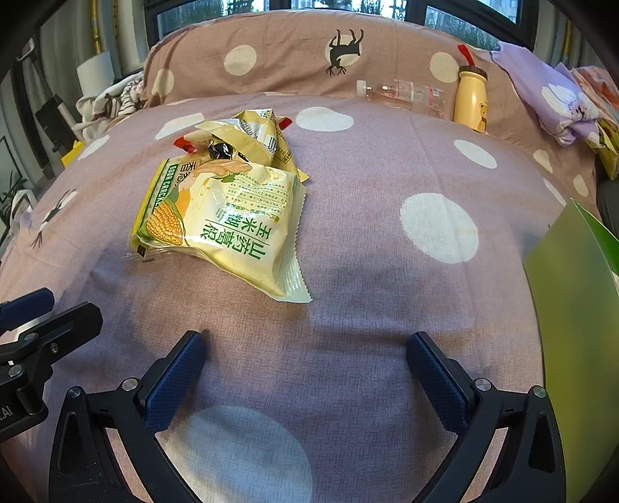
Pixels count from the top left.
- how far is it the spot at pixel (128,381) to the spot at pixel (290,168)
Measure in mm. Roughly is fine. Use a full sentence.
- The real-world distance between the spot at pixel (128,381) and the spot at pixel (290,168) is approximately 160 millimetres.
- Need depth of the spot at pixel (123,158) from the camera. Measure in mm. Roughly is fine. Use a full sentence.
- The spot at pixel (123,158) has a depth from the camera of 206 millimetres.
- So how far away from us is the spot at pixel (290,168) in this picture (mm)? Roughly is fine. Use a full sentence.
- The picture puts the spot at pixel (290,168) at a depth of 162 millimetres.
